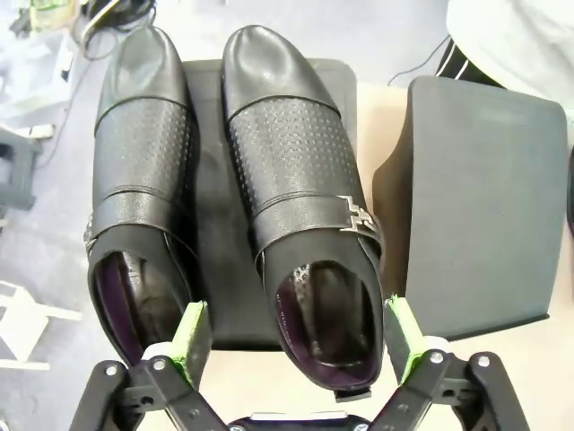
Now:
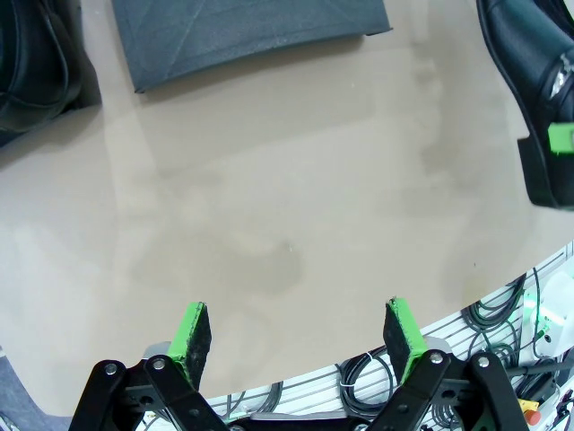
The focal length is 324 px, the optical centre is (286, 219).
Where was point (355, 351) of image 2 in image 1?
out of view
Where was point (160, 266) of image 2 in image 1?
out of view
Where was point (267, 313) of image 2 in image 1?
out of view
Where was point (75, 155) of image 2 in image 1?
hidden
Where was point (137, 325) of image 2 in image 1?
out of view
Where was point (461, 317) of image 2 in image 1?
out of view
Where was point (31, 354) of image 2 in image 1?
out of view
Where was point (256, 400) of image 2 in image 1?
out of view
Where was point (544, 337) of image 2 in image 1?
out of view
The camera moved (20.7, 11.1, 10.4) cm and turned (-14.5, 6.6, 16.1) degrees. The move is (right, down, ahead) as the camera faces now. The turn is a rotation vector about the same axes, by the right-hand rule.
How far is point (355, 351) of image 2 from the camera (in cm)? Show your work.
In image 1: out of view, so can't triangulate
Estimated depth ≈ 33.3 cm
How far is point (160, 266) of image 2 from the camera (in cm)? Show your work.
In image 1: out of view, so can't triangulate
Estimated depth ≈ 29.0 cm
